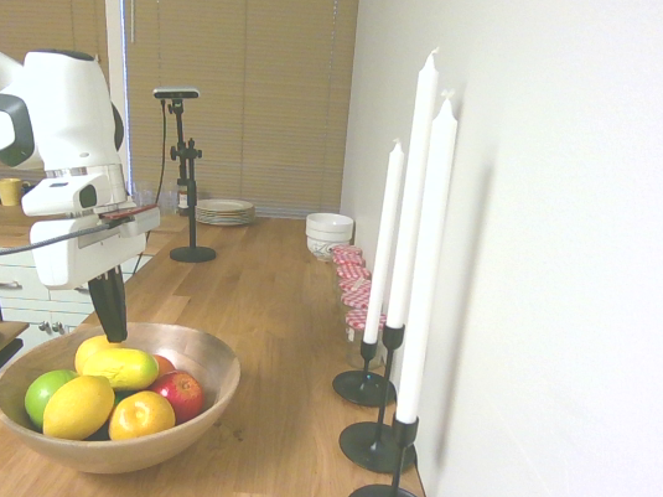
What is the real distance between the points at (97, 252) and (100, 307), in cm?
7.9
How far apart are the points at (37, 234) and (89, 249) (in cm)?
6.1
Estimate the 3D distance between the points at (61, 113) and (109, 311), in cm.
23.6
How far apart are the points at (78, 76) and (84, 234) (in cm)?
17.0
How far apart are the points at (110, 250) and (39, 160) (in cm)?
14.1
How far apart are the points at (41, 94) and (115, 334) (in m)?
0.290
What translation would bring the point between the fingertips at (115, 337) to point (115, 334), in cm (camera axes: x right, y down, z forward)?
0.4, -0.6, -1.2
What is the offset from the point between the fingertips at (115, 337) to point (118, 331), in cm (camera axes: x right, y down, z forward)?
0.8, -1.0, -1.5
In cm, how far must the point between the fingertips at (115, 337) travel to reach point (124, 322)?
2.2
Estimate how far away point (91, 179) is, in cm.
53.4
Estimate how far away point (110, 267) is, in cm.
60.5
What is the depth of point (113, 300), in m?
0.608
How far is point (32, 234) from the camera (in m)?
0.508
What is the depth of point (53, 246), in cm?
50.3
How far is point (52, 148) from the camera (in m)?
0.539
